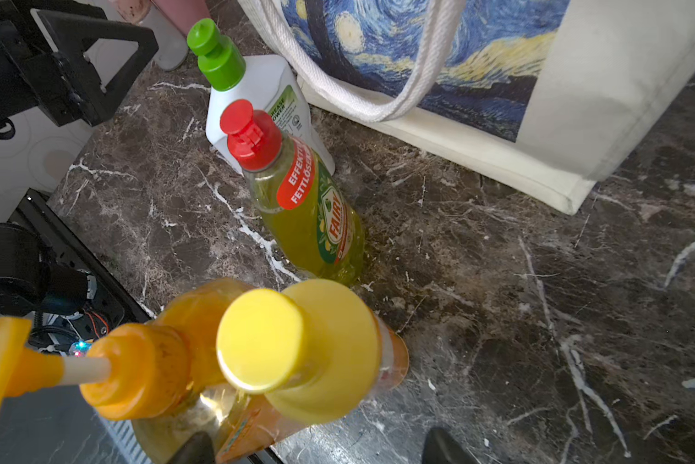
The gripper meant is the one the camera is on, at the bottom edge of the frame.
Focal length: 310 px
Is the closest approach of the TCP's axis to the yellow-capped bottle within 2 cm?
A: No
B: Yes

A

